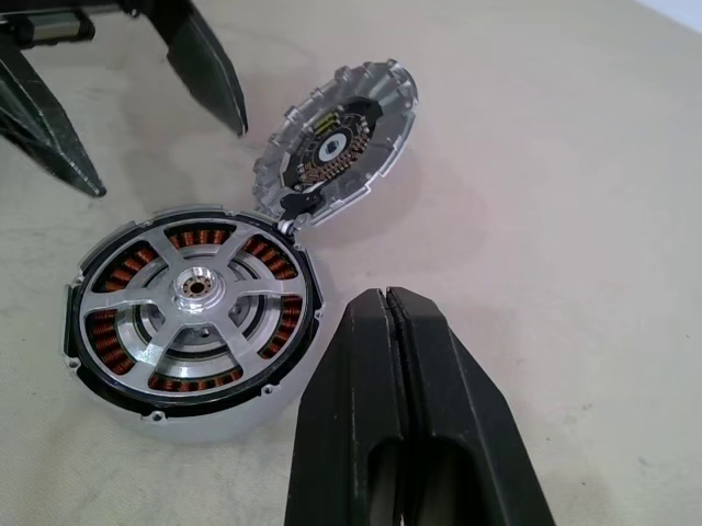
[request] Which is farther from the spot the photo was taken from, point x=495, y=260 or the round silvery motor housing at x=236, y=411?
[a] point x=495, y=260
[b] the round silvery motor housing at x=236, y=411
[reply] a
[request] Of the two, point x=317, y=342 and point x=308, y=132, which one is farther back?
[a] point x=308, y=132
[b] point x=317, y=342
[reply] a
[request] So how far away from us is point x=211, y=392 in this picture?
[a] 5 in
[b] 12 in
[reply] a
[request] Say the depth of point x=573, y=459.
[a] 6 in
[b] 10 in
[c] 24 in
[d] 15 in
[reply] a
